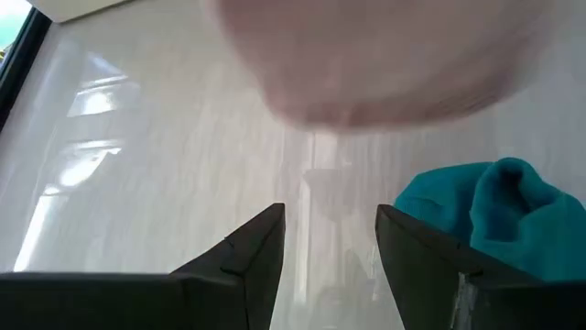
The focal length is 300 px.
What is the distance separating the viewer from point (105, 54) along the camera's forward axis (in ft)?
1.121

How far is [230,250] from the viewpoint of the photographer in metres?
0.069

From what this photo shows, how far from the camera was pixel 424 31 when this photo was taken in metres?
0.224

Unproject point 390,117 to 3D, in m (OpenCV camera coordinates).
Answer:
(0.066, -0.035, 0.207)

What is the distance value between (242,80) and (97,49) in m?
0.219

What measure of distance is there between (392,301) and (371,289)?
0.013m

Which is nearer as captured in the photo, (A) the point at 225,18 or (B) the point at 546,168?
(B) the point at 546,168

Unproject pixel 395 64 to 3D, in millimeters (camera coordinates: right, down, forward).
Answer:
(75, -78, 222)

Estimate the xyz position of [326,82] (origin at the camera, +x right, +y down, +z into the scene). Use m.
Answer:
(0.024, -0.067, 0.234)

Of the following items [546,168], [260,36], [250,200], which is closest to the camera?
[546,168]

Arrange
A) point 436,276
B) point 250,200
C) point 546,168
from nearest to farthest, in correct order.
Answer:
1. point 436,276
2. point 546,168
3. point 250,200

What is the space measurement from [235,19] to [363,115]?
0.174m

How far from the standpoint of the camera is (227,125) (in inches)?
9.77

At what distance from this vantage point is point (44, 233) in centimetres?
27.0

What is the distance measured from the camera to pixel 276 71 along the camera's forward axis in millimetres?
254

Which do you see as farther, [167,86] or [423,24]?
[167,86]

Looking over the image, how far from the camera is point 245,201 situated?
0.218 meters

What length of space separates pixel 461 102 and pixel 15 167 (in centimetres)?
43.4

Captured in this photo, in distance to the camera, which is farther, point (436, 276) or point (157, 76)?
point (157, 76)

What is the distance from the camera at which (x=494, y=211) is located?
13.7cm

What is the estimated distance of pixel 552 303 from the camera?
0.040m

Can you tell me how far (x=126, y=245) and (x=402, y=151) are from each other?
22.3cm

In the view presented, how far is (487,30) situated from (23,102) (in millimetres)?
493
